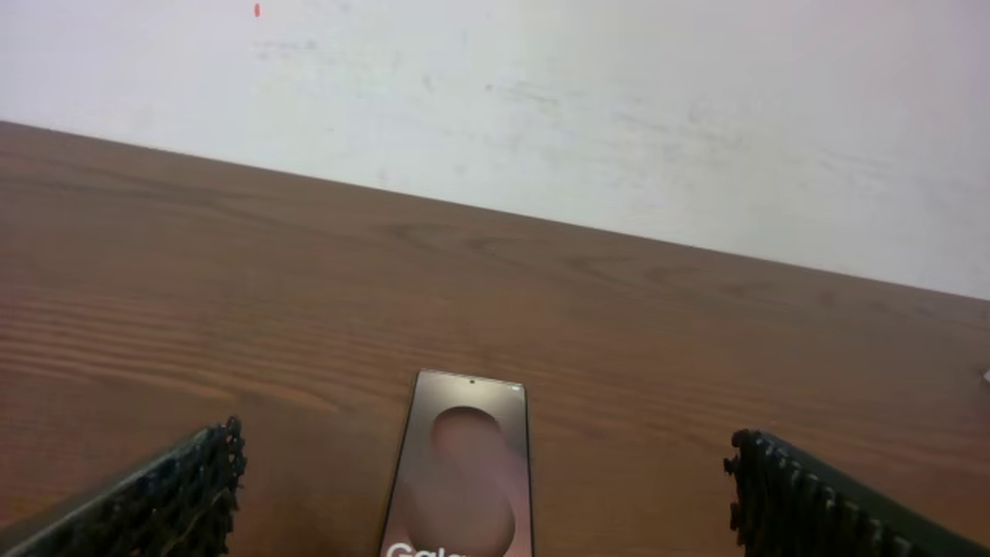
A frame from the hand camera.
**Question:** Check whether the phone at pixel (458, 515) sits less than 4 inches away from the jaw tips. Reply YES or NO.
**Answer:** NO

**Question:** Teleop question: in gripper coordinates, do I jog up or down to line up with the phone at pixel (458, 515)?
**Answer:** down

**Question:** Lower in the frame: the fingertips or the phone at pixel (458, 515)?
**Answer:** the phone at pixel (458, 515)

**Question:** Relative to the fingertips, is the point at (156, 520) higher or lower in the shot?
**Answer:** lower

